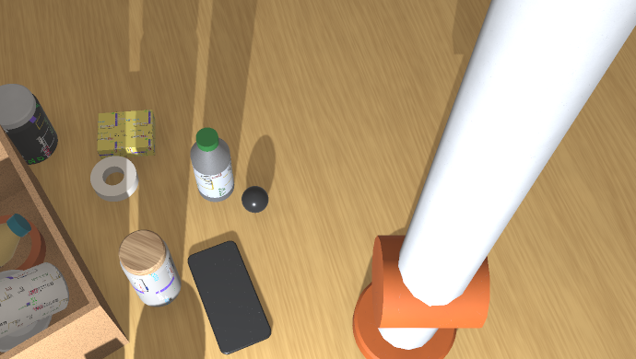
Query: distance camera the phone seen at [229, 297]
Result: 38 in
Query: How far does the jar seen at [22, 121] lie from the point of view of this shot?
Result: 38 in
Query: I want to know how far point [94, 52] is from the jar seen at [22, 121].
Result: 9 in
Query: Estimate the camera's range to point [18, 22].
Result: 47 in
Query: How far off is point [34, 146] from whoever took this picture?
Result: 40 in
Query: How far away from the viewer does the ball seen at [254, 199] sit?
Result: 40 in
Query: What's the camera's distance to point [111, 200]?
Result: 41 in
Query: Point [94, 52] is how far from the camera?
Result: 46 in
